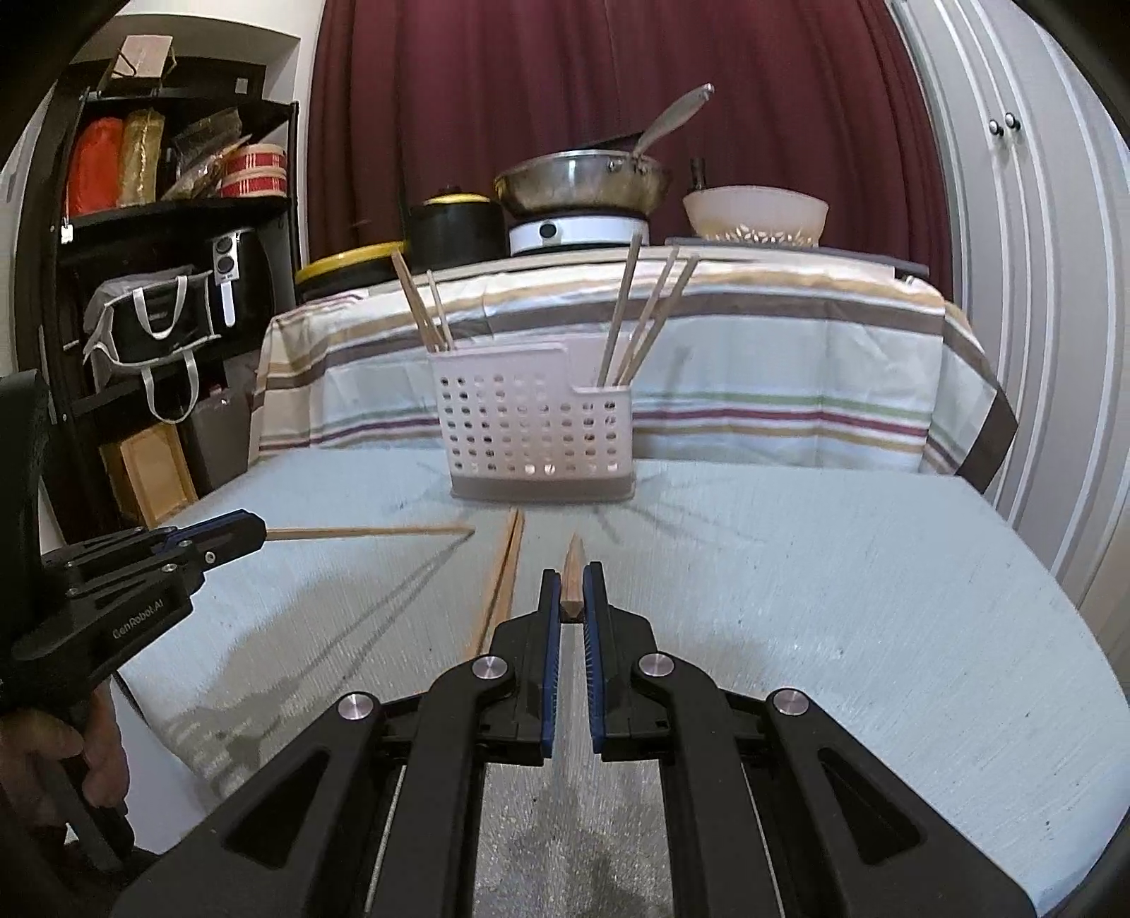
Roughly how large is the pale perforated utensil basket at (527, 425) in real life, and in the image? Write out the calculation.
Actual size ≈ 15.0 cm
Opposite edges: (526, 340), (540, 501)
Size in the image = √((540 - 526)² + (501 - 340)²) = 162 px
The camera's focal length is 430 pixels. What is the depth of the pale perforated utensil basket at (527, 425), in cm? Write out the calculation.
Distance = focal length × actual size / size in the image = 430 × 15.0 / 162 = 39.8 cm
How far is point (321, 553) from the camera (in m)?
0.343
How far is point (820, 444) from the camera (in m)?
0.503
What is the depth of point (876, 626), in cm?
21.1
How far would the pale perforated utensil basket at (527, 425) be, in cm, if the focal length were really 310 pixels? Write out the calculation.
Distance = focal length × actual size / size in the image = 310 × 15.0 / 162 = 28.7 cm
